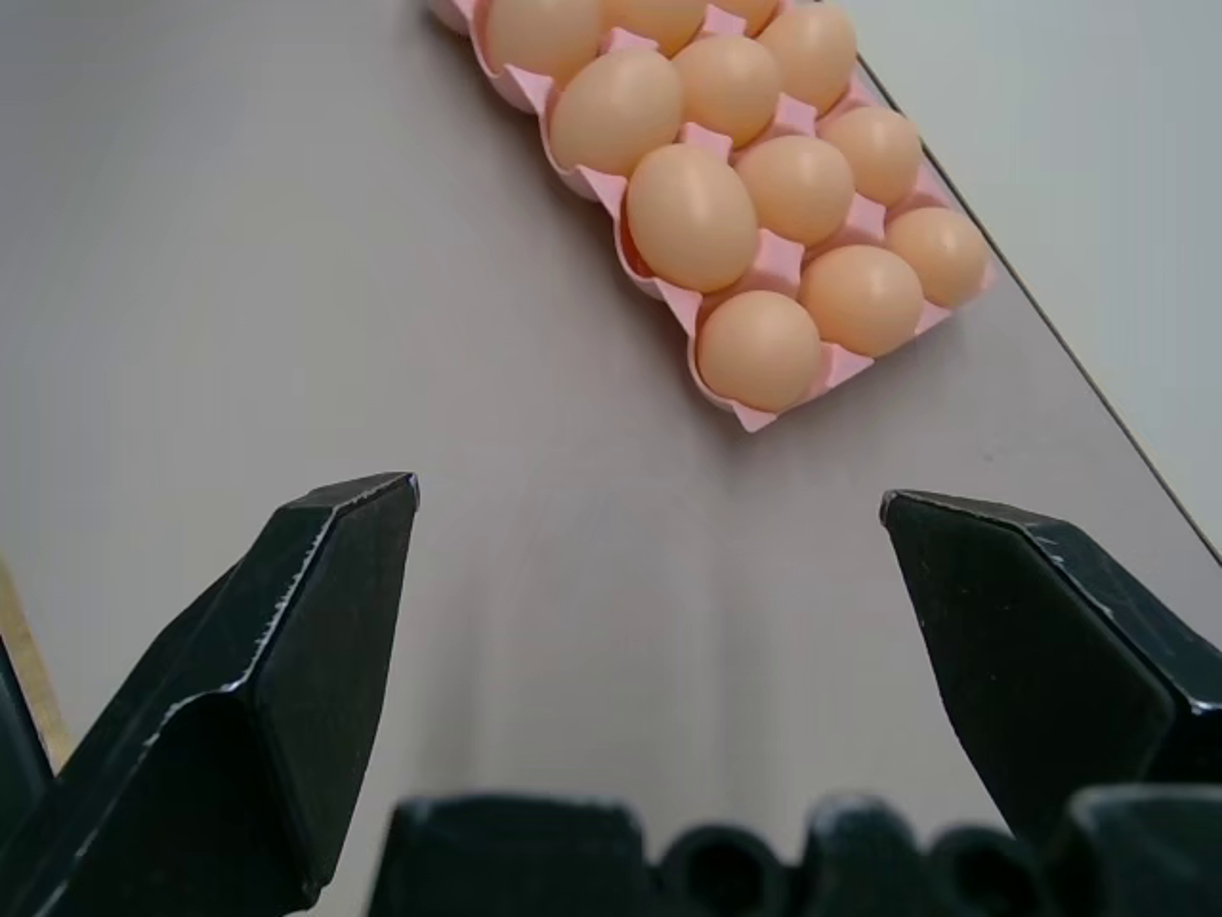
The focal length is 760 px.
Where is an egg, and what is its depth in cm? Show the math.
Position in the image: (860, 291)
Edges: (833, 250), (897, 346)
Size in pixels = √((897 − 833)² + (346 − 250)²) = 115 px
Real size ≈ 3.9 cm
Depth = focal length × real size ÷ size in pixels = 760 × 3.9 ÷ 115 = 25.8 cm
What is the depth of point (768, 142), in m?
0.267
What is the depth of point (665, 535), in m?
0.240
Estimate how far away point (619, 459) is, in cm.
24.6
